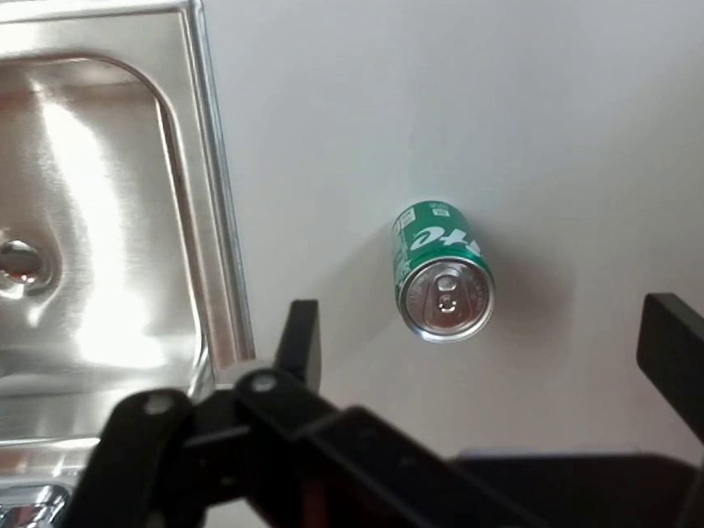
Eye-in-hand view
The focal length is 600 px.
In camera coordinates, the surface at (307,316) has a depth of 6 in.
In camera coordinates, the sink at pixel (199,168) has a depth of 16 in.
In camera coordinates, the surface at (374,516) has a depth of 3 in.
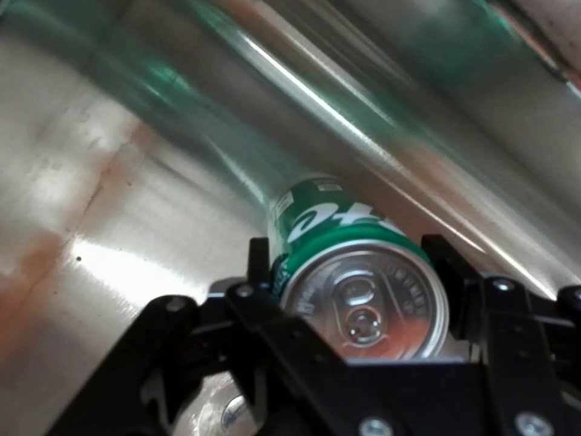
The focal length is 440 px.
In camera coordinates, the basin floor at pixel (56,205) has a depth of 8 in.
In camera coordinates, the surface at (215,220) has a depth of 8 in.
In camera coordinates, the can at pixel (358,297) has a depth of 6 in.
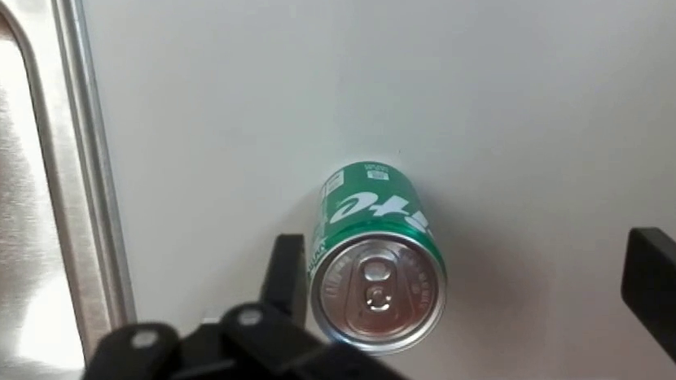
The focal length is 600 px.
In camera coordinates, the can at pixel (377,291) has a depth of 9 in.
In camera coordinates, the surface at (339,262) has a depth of 9 in.
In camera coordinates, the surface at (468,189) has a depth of 13 in.
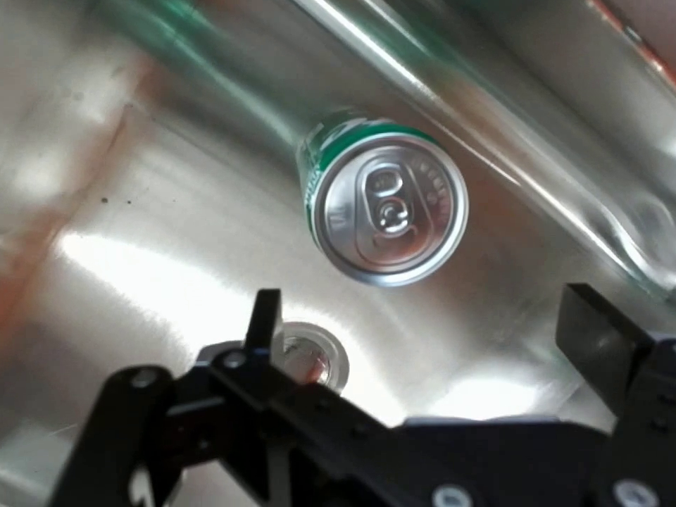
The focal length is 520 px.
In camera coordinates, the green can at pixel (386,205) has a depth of 7 in.
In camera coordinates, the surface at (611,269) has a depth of 11 in.
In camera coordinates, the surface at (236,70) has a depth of 9 in.
